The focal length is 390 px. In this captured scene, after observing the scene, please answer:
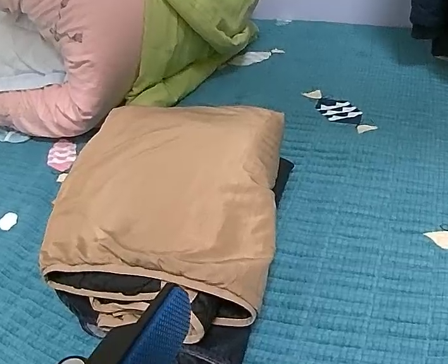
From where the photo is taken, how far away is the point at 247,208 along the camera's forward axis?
1.212 feet

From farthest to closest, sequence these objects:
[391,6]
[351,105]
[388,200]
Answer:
[391,6]
[351,105]
[388,200]

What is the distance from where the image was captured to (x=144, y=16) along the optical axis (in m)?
0.643

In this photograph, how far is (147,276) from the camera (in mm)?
329

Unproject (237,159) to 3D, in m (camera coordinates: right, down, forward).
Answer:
(0.014, -0.024, 0.410)

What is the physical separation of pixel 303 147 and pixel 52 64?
506 mm

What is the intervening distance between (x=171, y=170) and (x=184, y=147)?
3.6 cm

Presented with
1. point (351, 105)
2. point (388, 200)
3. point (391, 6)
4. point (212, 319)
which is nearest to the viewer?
point (212, 319)

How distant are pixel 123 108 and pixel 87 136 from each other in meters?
0.220

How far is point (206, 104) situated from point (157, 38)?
6.37 inches

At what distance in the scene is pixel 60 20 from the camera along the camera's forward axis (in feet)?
1.969

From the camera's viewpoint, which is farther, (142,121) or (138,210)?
(142,121)

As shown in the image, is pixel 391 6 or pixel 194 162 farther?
pixel 391 6

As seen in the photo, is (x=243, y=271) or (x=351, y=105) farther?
(x=351, y=105)

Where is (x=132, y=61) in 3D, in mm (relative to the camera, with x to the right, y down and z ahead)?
(-172, -209, 666)

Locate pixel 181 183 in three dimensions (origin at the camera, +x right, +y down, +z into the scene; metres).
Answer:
(-0.043, 0.002, 0.395)

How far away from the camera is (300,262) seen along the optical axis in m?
0.432

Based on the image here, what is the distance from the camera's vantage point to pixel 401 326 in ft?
1.117

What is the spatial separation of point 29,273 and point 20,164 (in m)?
0.305

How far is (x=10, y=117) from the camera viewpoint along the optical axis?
2.483ft

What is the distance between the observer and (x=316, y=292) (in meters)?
0.397

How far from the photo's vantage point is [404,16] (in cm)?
89.3

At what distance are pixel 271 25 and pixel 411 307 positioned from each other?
87.3 centimetres
